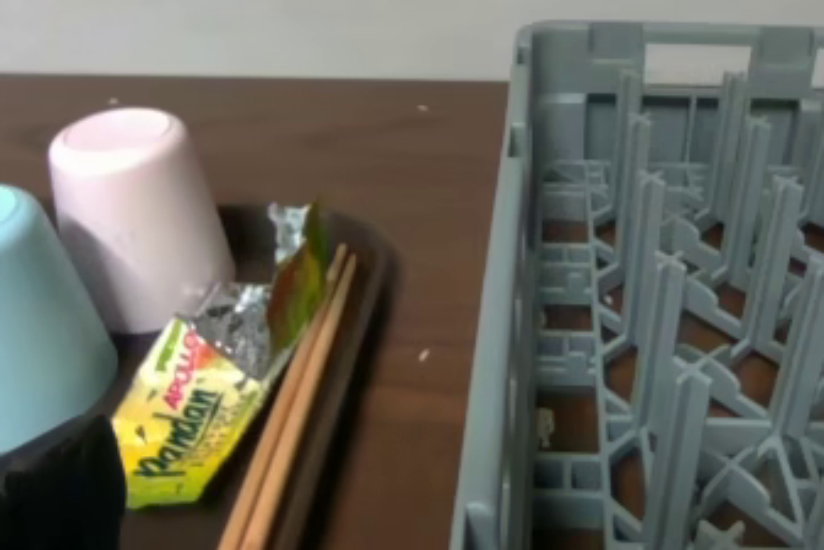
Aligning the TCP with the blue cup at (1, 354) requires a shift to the left.
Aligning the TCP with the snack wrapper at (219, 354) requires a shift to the left.
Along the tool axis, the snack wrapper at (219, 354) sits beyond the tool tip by 7.4 in.
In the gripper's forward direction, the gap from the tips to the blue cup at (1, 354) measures 6.4 in.
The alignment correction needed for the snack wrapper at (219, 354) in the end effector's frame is 4.9 in to the left and 4.8 in down.
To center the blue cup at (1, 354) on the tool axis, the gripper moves 7.5 in to the left and 4.0 in down.
